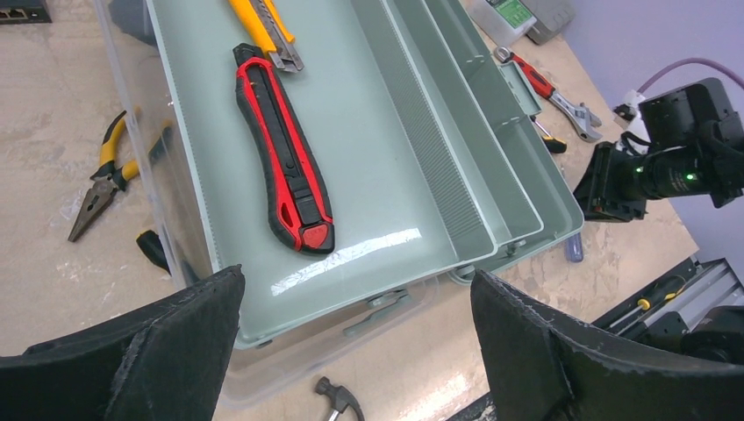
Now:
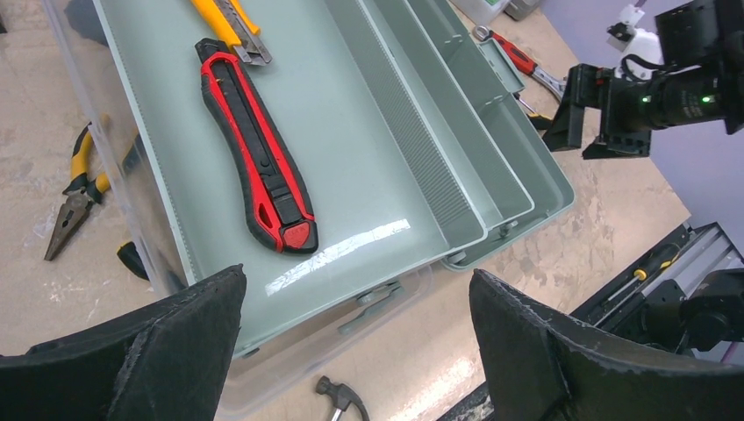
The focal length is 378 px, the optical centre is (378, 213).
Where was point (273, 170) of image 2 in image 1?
[297, 172]
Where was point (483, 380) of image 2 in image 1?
[480, 394]
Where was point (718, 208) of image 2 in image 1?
[725, 244]
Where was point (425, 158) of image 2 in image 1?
[441, 172]
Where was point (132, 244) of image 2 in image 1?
[151, 232]
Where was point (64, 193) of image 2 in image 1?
[91, 178]
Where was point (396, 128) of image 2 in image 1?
[415, 141]
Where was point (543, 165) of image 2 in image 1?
[554, 187]
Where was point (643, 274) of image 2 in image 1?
[647, 303]
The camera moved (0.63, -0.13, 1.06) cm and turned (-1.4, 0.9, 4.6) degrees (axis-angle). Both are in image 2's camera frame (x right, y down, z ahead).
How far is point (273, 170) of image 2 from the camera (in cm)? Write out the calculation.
In image 1: (297, 172)
Lens distortion: small
With the camera's turn undone = (297, 172) rotated by (1.4, -0.9, -4.6) degrees = (287, 169)
Disparity in x = 287 - 273 = 14 px
Pixels from centre = 287 - 378 = -91 px
Depth = (focal length * move right - pixels from centre * move ahead) / disparity = (378 * 0.63 - (-91) * 1.06) / 14 = (238.14 - (-96.46)) / 14 = 334.6 / 14 = 23.9 cm
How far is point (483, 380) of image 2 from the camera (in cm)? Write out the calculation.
In image 1: (480, 394)
Lens distortion: small
With the camera's turn undone = (480, 394) rotated by (1.4, -0.9, -4.6) degrees = (486, 374)
Disparity in y = 374 - 380 = -6 px, too small to triangulate
Estimated depth ≈ 44.9 cm
